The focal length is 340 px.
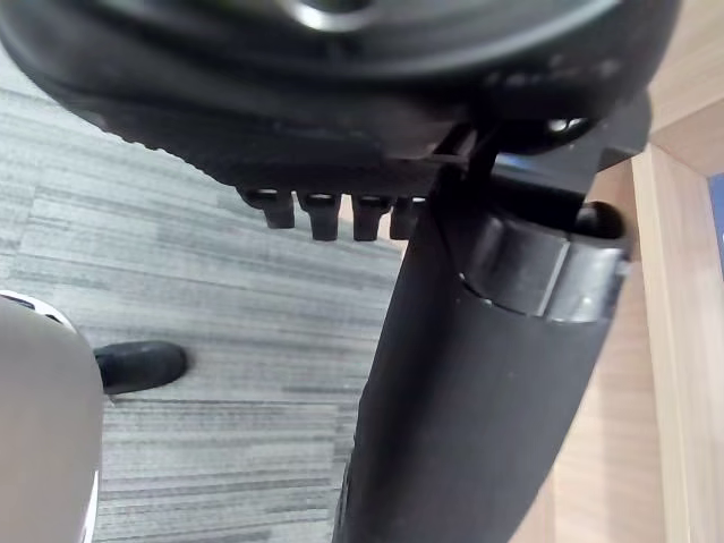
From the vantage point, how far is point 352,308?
68.3 centimetres

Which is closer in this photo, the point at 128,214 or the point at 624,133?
the point at 624,133

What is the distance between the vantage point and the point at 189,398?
0.542m

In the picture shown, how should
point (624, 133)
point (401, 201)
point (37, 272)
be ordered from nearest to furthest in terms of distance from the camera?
point (624, 133), point (401, 201), point (37, 272)

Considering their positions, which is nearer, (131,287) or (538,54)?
(538,54)

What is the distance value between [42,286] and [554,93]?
2.207 feet

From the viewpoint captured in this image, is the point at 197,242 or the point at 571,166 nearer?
the point at 571,166

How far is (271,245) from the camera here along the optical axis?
64.7 cm

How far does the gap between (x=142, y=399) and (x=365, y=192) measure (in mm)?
576

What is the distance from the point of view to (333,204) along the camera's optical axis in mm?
139

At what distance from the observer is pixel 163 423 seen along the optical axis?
52.2cm

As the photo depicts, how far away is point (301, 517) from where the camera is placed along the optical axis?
56.3cm

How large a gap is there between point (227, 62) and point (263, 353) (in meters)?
0.606

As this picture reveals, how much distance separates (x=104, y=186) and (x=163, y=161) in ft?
0.320

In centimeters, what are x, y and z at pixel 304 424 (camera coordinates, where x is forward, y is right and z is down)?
(59.8, -10.3, 27.4)

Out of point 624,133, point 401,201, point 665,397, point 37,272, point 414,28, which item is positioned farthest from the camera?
point 37,272

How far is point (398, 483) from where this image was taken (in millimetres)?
54

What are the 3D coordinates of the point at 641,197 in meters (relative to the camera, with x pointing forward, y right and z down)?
(0.337, 0.284, -0.075)

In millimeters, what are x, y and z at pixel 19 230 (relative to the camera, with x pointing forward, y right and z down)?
(511, -497, -59)

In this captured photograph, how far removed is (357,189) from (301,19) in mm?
63

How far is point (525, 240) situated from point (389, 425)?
3.5cm

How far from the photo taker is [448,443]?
1.89 inches

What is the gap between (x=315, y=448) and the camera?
59.6 centimetres
